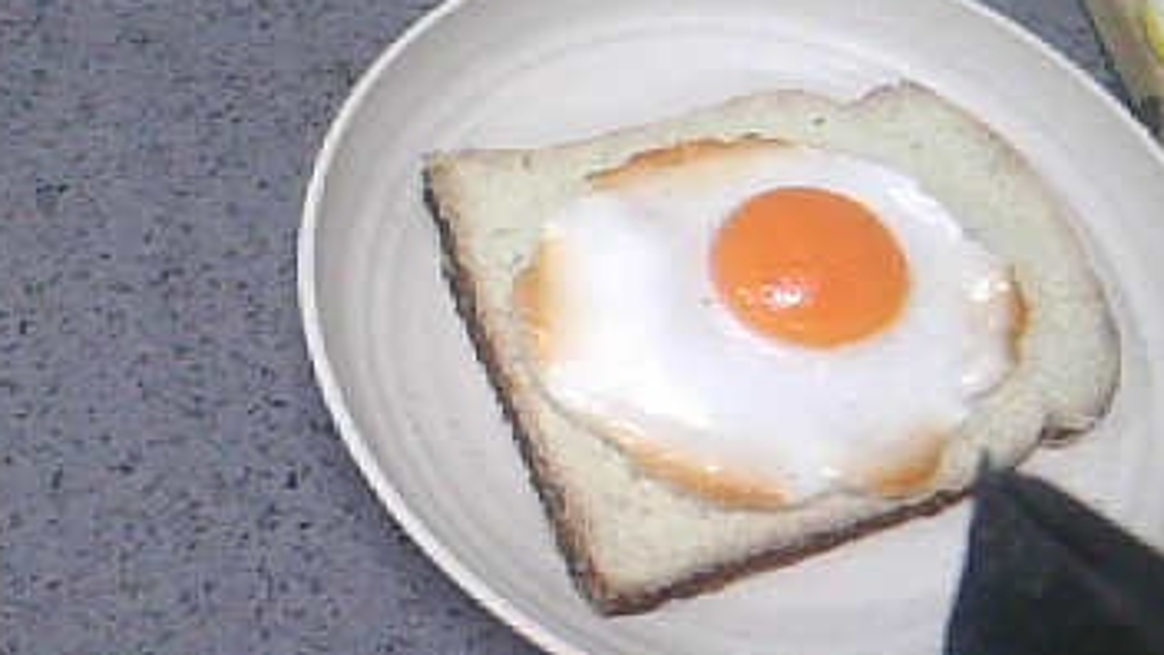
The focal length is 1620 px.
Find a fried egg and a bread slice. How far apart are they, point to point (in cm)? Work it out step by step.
Fried egg: pixel (758, 312), depth ≈ 33.1 cm
Bread slice: pixel (646, 544), depth ≈ 30.8 cm
Difference across the image ≈ 5.0 cm
Depth difference = 33.1 - 30.8 = 2.3 cm
Total distance = √(difference across the image² + depth difference²) = √(5.0² + 2.3²) = 5.5 cm
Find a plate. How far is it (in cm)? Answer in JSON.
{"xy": [603, 34], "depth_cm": 39.5}
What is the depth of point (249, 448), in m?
0.332
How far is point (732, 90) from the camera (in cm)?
39.2
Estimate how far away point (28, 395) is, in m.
0.334
